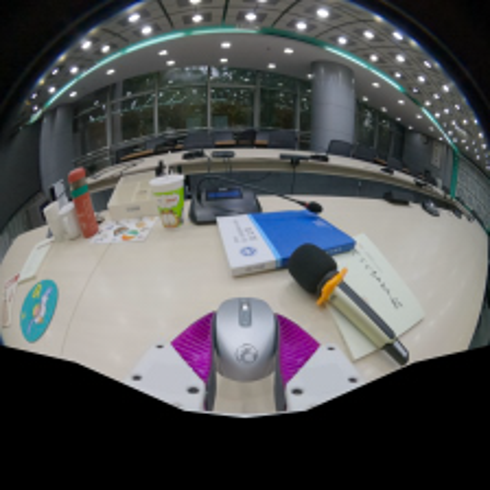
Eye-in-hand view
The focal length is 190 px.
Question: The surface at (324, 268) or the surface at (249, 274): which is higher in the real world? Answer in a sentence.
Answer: It's the surface at (324, 268).

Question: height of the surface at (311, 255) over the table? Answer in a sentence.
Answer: Its height is 2.8 inches.

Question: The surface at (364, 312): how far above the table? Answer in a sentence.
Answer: Its height is 1.8 inches.

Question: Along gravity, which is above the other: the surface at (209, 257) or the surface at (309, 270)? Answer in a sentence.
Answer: The surface at (309, 270) is higher.

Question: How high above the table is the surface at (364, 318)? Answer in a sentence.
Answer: It's 1.7 inches up.

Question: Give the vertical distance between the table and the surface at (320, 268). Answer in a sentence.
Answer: It's 2.5 inches up.

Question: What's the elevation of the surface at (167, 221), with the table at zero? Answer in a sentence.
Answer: Its height is 1.2 inches.

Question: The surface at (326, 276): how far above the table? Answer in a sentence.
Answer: It's 2.2 inches up.

